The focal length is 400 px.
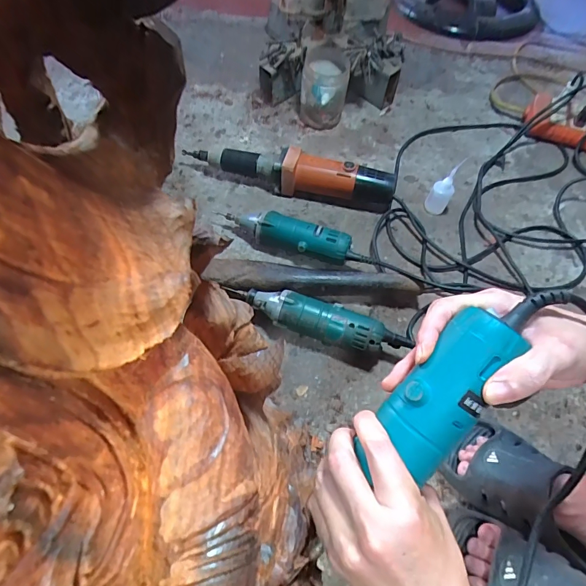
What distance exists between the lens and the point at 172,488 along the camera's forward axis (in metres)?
0.093

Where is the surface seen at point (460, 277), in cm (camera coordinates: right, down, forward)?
(27.1, -2.4, 64.2)

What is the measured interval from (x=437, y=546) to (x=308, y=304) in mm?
340

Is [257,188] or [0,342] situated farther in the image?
[257,188]

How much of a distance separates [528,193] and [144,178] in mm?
822

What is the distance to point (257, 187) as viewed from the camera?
0.750m

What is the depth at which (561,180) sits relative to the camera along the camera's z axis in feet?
2.501

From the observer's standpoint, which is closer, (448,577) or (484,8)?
(448,577)

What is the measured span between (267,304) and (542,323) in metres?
0.353

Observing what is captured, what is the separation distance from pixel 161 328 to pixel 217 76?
1.011 meters

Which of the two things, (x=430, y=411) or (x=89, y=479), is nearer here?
(x=89, y=479)

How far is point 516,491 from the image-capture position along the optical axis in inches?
16.24

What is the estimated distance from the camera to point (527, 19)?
1213 mm

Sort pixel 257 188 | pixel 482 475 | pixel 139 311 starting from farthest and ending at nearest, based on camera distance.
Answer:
pixel 257 188 > pixel 482 475 > pixel 139 311

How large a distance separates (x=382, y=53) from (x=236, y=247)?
0.508m

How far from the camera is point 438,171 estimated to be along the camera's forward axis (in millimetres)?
794

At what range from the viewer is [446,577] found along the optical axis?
0.790ft

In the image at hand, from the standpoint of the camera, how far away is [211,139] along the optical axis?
83.9 cm

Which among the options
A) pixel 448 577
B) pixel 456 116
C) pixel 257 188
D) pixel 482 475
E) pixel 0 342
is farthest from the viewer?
pixel 456 116

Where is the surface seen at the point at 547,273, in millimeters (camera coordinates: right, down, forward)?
(422, -33, 657)

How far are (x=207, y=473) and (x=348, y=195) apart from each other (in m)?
0.661

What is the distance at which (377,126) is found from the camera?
2.839 ft

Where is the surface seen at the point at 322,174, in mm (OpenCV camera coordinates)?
(51, -206, 691)
